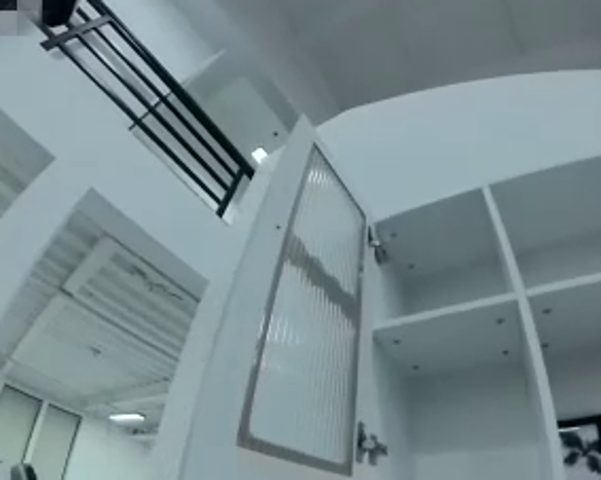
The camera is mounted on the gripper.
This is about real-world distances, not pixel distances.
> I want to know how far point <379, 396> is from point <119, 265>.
85.4in.
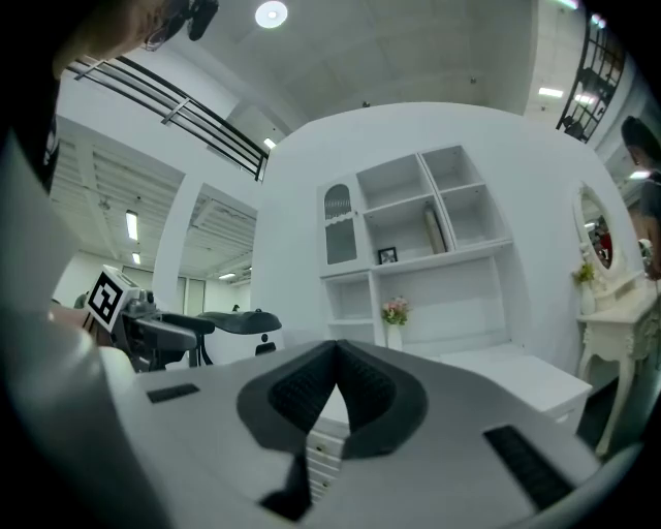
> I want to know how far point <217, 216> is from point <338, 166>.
83.9in.
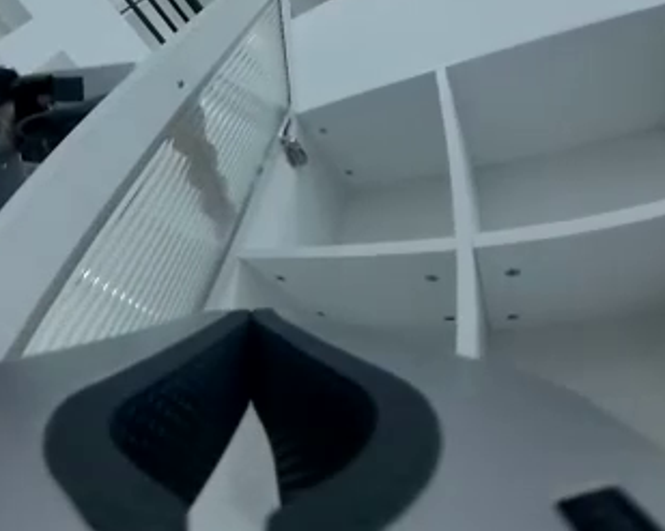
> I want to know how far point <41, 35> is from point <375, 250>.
65.2in.
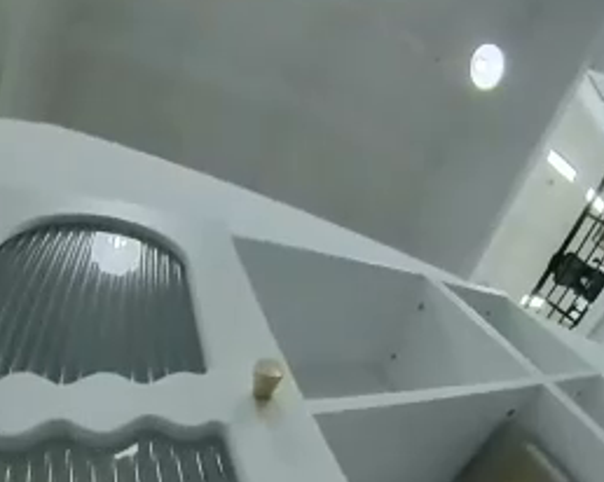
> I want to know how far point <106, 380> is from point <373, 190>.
212.6in.
